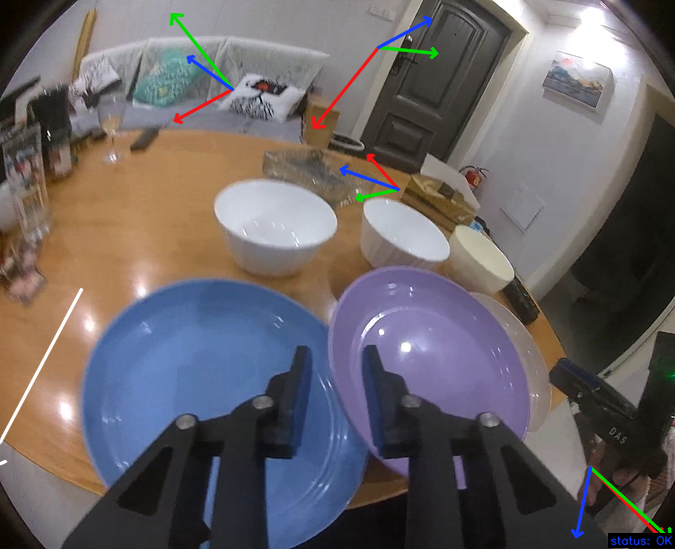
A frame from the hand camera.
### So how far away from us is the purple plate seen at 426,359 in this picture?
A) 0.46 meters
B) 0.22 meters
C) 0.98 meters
B

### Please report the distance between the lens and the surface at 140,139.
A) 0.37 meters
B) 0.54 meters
A

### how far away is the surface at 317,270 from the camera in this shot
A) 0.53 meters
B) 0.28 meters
B

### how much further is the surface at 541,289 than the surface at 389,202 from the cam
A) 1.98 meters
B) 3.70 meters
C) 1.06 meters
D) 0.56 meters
C

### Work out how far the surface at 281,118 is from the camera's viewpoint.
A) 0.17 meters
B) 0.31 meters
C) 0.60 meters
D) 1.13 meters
D

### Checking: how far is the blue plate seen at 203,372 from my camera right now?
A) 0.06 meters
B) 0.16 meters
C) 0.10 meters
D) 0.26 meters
B

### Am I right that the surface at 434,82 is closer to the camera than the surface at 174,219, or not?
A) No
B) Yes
A

